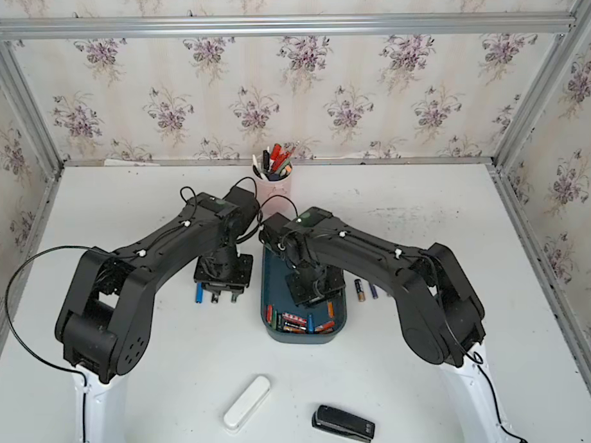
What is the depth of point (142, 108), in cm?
114.6
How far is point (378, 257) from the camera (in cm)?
62.1
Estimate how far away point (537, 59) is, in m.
1.043
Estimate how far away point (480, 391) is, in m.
0.607
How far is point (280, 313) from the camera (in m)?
0.941
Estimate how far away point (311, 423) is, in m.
0.822
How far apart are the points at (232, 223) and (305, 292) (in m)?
0.245
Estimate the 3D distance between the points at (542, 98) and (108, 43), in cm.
99.4
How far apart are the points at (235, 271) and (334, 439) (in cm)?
33.6
